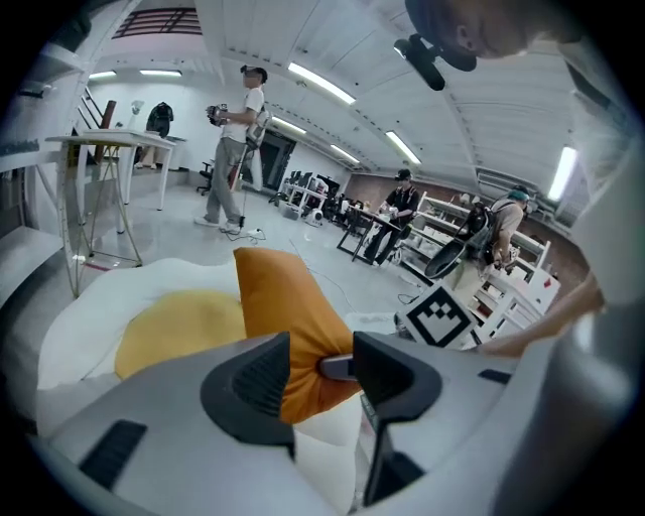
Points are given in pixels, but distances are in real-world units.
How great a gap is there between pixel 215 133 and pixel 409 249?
5609 mm

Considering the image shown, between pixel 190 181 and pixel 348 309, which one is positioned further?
pixel 190 181

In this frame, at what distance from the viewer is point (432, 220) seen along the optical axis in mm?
3199

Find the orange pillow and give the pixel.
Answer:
[292,312]

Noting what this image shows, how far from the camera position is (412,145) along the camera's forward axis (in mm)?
2922

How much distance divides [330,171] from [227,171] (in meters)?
5.006

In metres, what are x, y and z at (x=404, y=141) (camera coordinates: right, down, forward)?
(2.092, -2.882, 2.947)

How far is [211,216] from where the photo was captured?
146.1cm

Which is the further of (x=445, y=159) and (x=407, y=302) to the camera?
(x=445, y=159)

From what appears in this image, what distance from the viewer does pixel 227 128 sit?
997mm

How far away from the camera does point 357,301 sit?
49.91 inches

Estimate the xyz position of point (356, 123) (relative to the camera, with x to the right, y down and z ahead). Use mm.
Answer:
(925, -3453, 3108)

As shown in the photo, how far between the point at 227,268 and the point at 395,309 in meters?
1.489

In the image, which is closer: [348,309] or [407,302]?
[348,309]

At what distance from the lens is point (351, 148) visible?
15.538ft

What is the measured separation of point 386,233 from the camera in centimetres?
238.1

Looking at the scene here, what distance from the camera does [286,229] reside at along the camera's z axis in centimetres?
246.8

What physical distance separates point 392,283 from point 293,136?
5.691 meters
